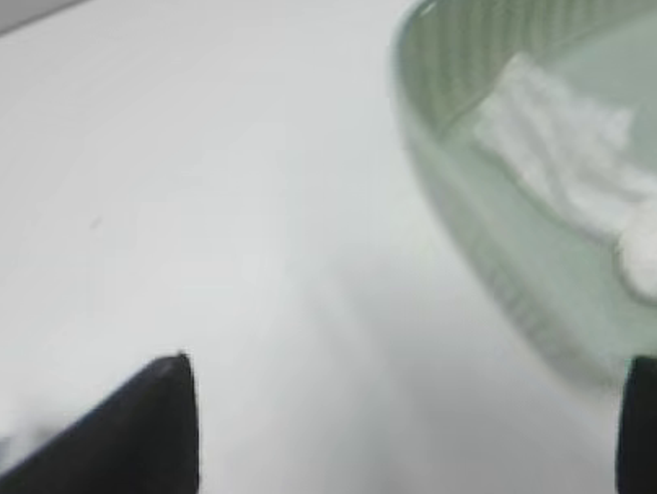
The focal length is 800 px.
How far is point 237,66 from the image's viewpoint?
31.3 centimetres

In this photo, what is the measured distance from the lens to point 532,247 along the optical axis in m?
0.316

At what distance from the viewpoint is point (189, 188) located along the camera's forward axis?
301mm

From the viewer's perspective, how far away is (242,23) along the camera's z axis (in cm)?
31.8

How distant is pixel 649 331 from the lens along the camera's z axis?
0.300 meters

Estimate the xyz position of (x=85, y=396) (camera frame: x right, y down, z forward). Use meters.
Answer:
(-0.082, 0.051, 0.286)

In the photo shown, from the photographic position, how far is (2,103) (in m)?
0.314

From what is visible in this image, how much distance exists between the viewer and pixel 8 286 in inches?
11.64

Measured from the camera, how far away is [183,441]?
114mm

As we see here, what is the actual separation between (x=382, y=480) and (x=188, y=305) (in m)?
0.090

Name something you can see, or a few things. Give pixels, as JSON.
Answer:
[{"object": "basket", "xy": [423, 114]}]

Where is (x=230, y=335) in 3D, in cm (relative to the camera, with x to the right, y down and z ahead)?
(-3.4, 3.1, 28.6)

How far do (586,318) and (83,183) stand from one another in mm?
196

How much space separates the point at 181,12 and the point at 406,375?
0.167 meters

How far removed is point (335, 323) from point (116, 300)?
0.077m
